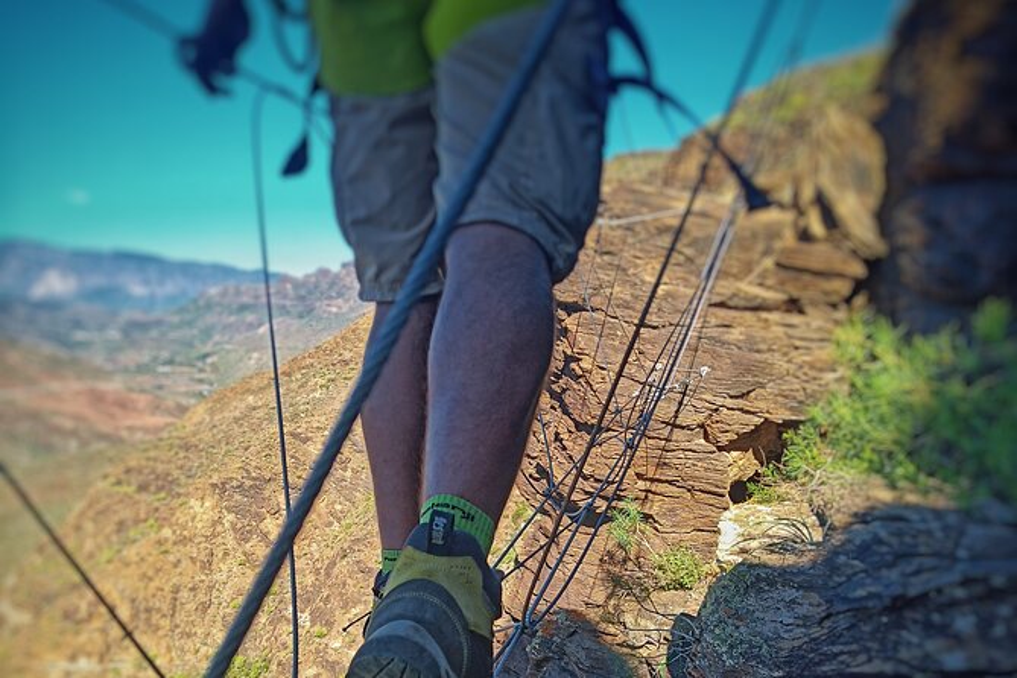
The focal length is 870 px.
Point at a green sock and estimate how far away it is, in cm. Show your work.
Pixel: (462, 517)
Endpoints: (429, 499), (493, 535)
Size in pixels = √((493 − 429)² + (535 − 499)²) = 73 px
Actual size ≈ 8.5 cm
Distance from the camera = focal length × actual size ÷ size in pixels = 870 × 8.5 ÷ 73 = 101.3 cm
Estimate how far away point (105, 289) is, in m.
1.279
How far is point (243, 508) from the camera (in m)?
1.445
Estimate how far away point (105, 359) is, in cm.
125.2
